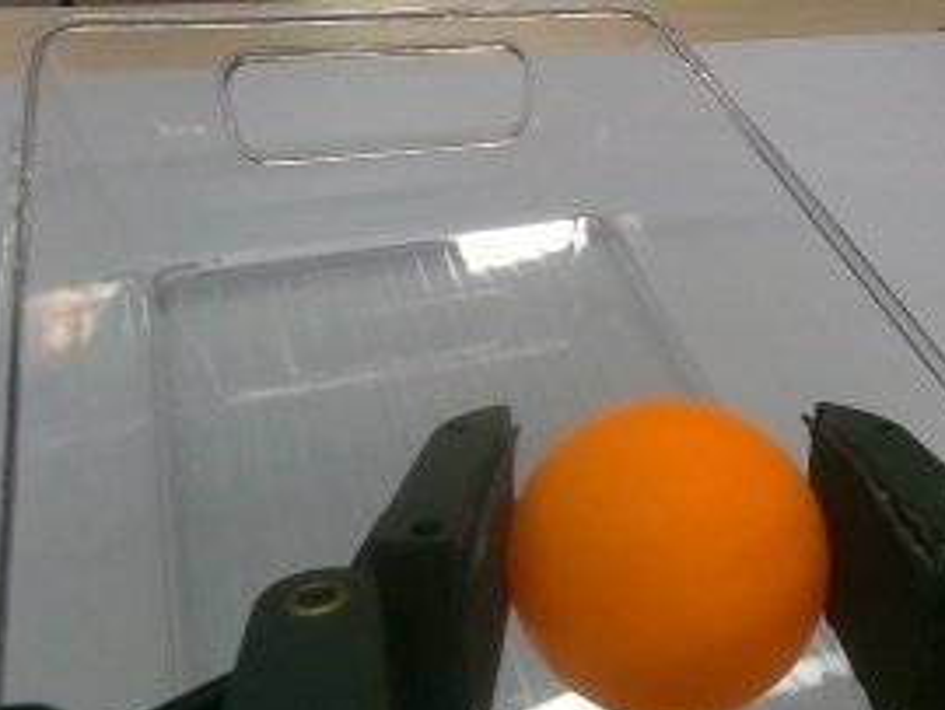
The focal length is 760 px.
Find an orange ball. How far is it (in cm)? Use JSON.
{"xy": [666, 561], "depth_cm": 7.9}
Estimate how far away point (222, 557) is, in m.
0.188
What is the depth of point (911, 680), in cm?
7.3
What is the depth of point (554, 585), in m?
0.084
